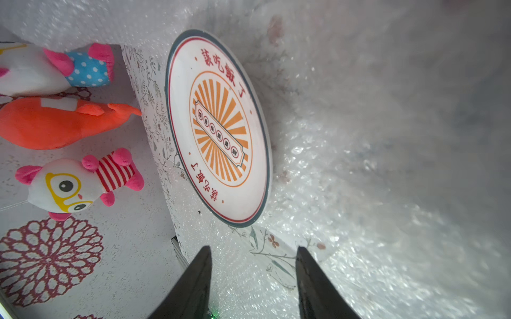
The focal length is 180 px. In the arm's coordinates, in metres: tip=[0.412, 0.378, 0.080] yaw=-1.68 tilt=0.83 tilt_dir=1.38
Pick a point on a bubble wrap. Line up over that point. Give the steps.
Bubble wrap: at (382, 80)
Where the gripper would land: (313, 207)
Error right in the image ~ 0.024 m
Error up in the image ~ 0.081 m
Image right, in the arm's axes = (cos(yaw), sin(yaw)) = (cos(-1.68), sin(-1.68)) = (-0.109, -0.994)
Image up, in the arm's axes = (-sin(yaw), cos(yaw)) = (0.994, -0.109)
Move = error right * image right + error up * image up = 0.024 * (-0.109, -0.994) + 0.081 * (0.994, -0.109) = (0.078, -0.033) m
New position = tip + move = (0.412, 0.378) + (0.078, -0.033) = (0.490, 0.345) m
Length of the move = sqrt(0.078**2 + (-0.033)**2) = 0.085 m
Lined up to begin with (within 0.02 m)? 0.085 >= 0.02, so no
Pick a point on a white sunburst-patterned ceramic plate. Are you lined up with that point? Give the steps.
White sunburst-patterned ceramic plate: at (215, 113)
Where the gripper would land: (313, 207)
Error right in the image ~ -0.111 m
Error up in the image ~ 0.049 m
Image right, in the arm's axes = (cos(yaw), sin(yaw)) = (cos(-1.68), sin(-1.68)) = (-0.109, -0.994)
Image up, in the arm's axes = (-sin(yaw), cos(yaw)) = (0.994, -0.109)
Move = error right * image right + error up * image up = -0.111 * (-0.109, -0.994) + 0.049 * (0.994, -0.109) = (0.061, 0.105) m
New position = tip + move = (0.412, 0.378) + (0.061, 0.105) = (0.473, 0.483) m
Length of the move = sqrt(0.061**2 + 0.105**2) = 0.121 m
Lined up (within 0.02 m)? 0.121 >= 0.02, so no
